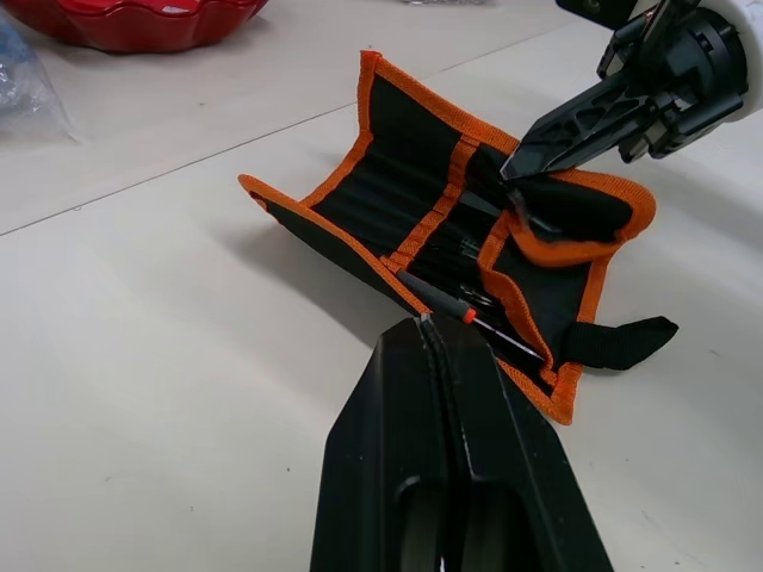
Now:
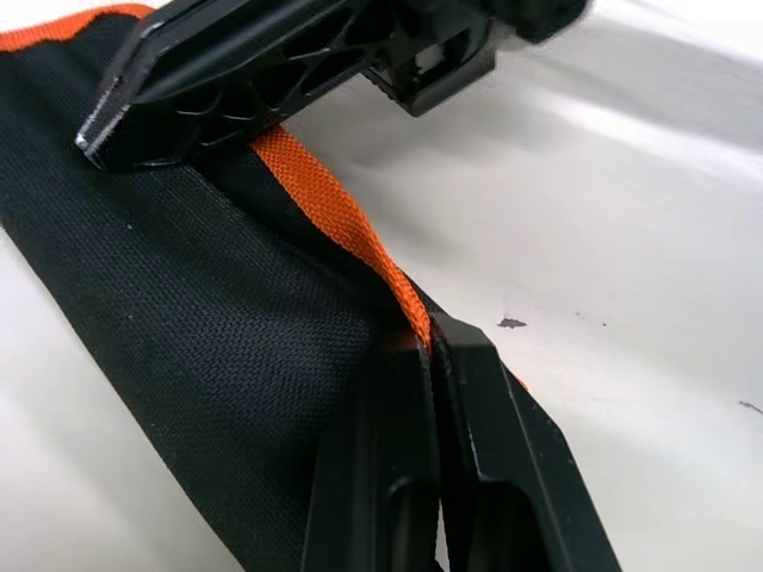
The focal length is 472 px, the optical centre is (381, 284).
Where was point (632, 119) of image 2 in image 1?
[691, 222]
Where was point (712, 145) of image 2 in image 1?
[737, 243]
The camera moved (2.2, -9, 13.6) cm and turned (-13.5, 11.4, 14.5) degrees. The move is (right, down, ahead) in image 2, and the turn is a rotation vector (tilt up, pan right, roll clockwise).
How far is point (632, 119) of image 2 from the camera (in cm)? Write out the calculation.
In image 1: (691, 222)
Lens distortion: small
Corrected for the turn = (691, 222) rotated by (13.5, -11.4, -14.5) degrees = (551, 52)
Disparity in x = 551 - 632 = -81 px
Pixels from centre = 551 - 381 = 170 px
Depth = (focal length · move right - pixels from centre · move ahead) / disparity = (472 · 2.2 - 170 · 13.6) / (-81) = (1038.4 - 2312) / (-81) = -1273.6 / (-81) = 15.7 cm
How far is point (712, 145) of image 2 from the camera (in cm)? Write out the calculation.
In image 1: (737, 243)
Lens distortion: small
Corrected for the turn = (737, 243) rotated by (13.5, -11.4, -14.5) degrees = (593, 65)
Disparity in x = 593 - 712 = -119 px
Pixels from centre = 593 - 381 = 212 px
Depth = (focal length · move right - pixels from centre · move ahead) / disparity = (472 · 2.2 - 212 · 13.6) / (-119) = (1038.4 - 2883.2) / (-119) = -1844.8 / (-119) = 15.5 cm
